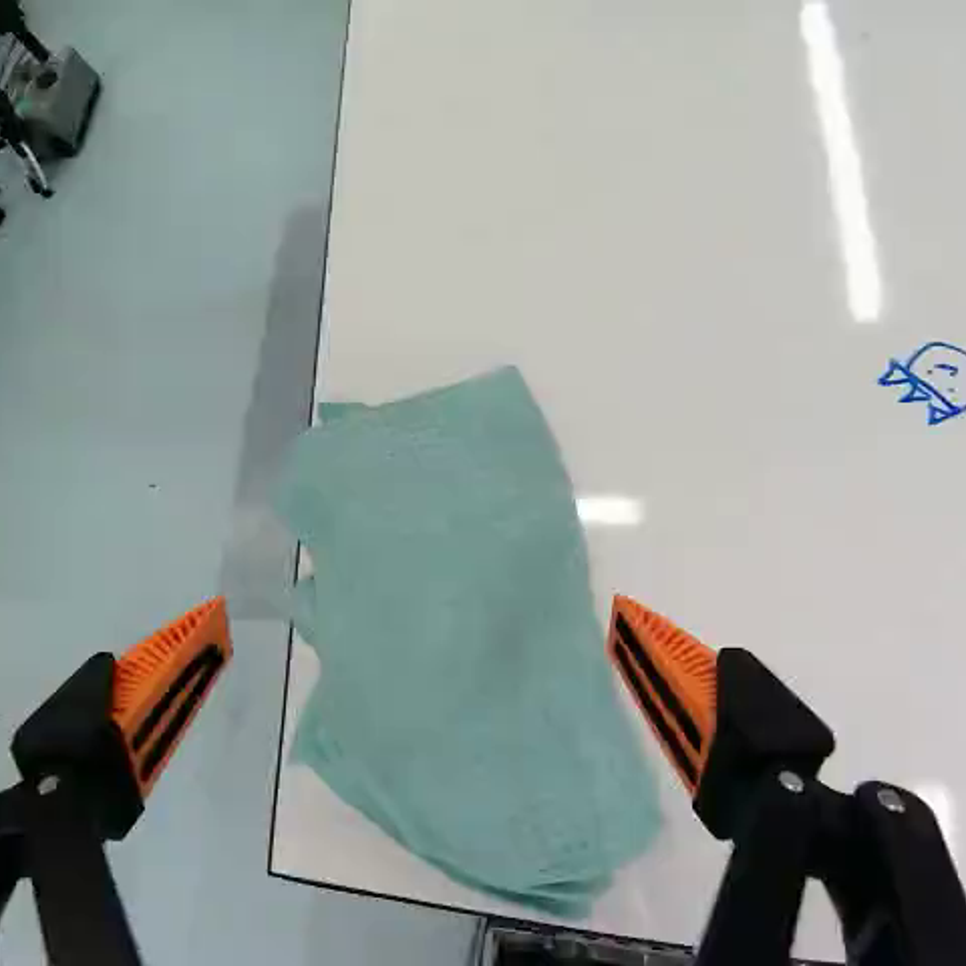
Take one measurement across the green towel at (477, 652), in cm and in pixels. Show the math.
Physical size ≈ 15.5 cm
Opposite edges: (310, 700), (597, 619)
Size in the image = sqrt((597 - 310)^2 + (700 - 619)^2) = 298 px
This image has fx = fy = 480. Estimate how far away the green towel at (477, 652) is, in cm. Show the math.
Distance = focal length * physical size / size in the image = 480 * 15.5 / 298 = 25.0 cm
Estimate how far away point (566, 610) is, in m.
0.233
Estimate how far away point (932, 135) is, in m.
0.251
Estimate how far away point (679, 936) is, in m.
0.199
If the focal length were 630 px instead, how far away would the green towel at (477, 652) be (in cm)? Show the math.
Distance = focal length * physical size / size in the image = 630 * 15.5 / 298 = 32.8 cm
